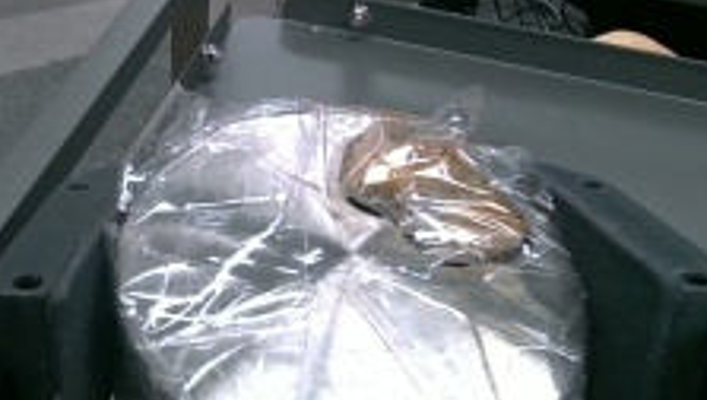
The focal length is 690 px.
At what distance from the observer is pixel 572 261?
91 mm

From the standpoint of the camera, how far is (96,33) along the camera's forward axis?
5.126ft

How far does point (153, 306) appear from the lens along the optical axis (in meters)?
0.076

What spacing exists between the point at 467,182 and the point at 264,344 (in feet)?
0.111

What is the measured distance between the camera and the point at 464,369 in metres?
0.075

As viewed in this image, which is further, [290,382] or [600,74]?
[600,74]

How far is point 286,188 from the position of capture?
85mm

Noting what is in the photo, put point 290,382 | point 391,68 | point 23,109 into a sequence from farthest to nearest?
point 23,109
point 391,68
point 290,382

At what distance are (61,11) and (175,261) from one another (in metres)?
1.731

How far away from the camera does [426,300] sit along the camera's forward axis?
0.258 feet

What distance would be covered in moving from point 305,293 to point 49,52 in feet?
5.223

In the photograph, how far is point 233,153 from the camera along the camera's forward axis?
0.088 m

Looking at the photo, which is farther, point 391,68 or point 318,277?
point 391,68

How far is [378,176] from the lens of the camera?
0.087 m

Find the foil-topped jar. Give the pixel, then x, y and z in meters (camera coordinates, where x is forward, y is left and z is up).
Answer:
(343, 331), at (0.076, 0.001, -0.014)

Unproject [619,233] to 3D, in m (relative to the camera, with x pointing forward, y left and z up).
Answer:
(0.085, -0.030, -0.004)

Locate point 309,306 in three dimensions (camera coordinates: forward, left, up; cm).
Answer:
(7.7, 0.5, -1.2)

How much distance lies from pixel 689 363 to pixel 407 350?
2.9cm
